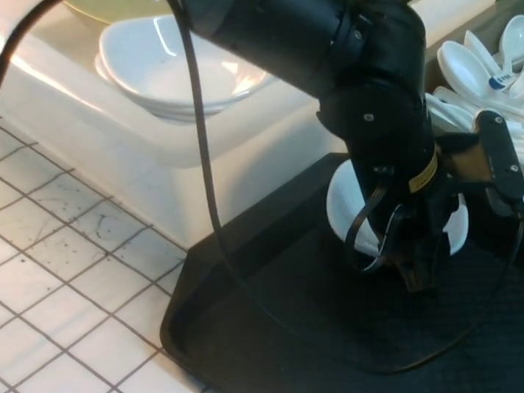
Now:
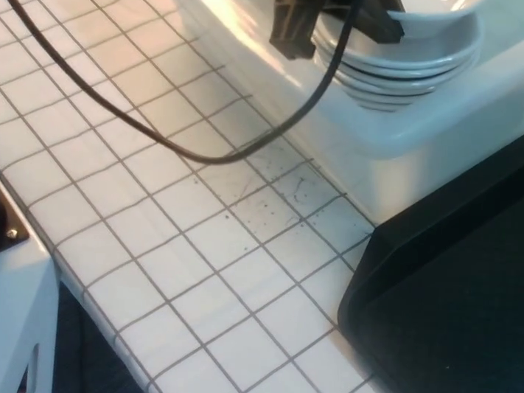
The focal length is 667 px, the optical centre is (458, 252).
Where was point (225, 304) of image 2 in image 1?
[31, 344]
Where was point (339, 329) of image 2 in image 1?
[163, 352]
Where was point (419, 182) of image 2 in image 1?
[227, 205]
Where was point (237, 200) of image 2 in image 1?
[33, 244]
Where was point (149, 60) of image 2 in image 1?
out of view
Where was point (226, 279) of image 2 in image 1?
[30, 320]
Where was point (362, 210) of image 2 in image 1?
[172, 239]
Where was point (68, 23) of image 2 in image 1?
out of view
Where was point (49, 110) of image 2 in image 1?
out of view
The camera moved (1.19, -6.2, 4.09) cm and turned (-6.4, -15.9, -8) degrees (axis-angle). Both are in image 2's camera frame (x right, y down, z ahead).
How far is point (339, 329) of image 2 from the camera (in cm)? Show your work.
Same point in image 1: (163, 352)
Lens distortion: small
Without the rotation = (163, 352) rotated by (6.4, 15.9, 8) degrees = (361, 246)
Parallax in y = 246 - 329 = -83 px
Pixels from centre = 246 - 252 = -6 px
Depth = (focal length * move down - pixels from centre * move ahead) / parallax = (667 * (-6.2) - (-6) * 4.09) / (-83) = (-4135.4 - (-24.54)) / (-83) = -4110.86 / (-83) = 49.5 cm
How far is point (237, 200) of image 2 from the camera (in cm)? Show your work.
Same point in image 1: (33, 244)
Lens distortion: small
Without the rotation = (33, 244) rotated by (6.4, 15.9, 8) degrees = (265, 134)
Parallax in y = 134 - 200 = -66 px
Pixels from centre = 134 - 252 = -118 px
Depth = (focal length * move down - pixels from centre * move ahead) / parallax = (667 * (-6.2) - (-118) * 4.09) / (-66) = (-4135.4 - (-482.62)) / (-66) = -3652.78 / (-66) = 55.3 cm
